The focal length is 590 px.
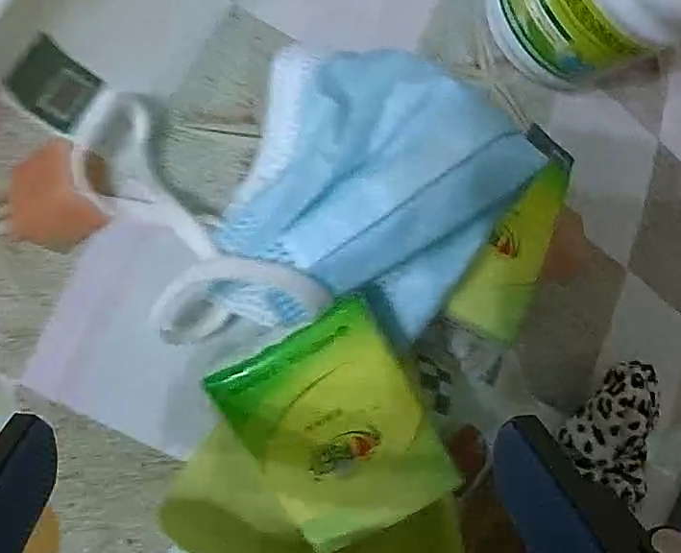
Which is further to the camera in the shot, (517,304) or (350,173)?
(517,304)

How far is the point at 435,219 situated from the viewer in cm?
14.2

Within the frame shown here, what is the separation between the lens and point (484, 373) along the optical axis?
7.98 inches

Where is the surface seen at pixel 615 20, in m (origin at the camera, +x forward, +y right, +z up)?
(0.162, 0.090, 0.080)

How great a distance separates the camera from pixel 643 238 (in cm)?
23.7

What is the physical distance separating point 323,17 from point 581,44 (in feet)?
0.29

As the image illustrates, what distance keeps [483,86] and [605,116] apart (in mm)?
67

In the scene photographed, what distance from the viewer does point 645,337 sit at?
235 mm

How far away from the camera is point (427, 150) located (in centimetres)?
14.2

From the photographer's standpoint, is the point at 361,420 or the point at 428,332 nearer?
the point at 361,420

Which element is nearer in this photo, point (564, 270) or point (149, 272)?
point (149, 272)

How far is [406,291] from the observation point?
0.534 feet

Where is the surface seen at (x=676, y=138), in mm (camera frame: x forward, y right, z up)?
(250, 167, 65)

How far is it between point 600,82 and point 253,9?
155mm

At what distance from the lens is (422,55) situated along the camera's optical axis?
0.657 ft

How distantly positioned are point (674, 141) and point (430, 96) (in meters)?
0.17

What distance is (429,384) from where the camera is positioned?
0.638ft

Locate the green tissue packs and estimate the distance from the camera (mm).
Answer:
[323, 418], 149 mm
